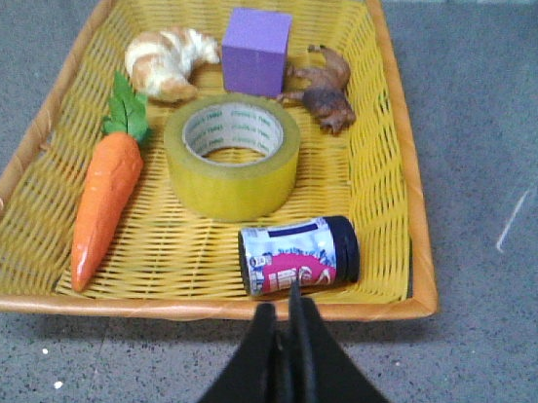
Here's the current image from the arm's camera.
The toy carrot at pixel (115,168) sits 30.0 cm from the gripper's fingertips.
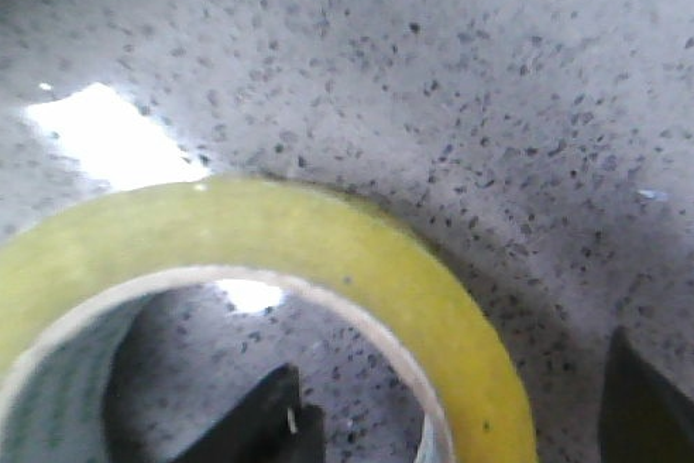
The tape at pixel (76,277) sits 6.7 cm from the gripper's fingertips.
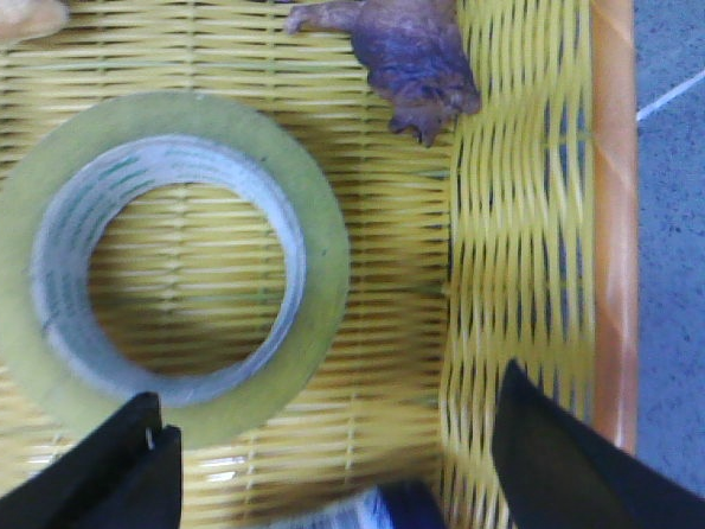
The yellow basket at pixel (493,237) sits 12.7 cm from the gripper's fingertips.
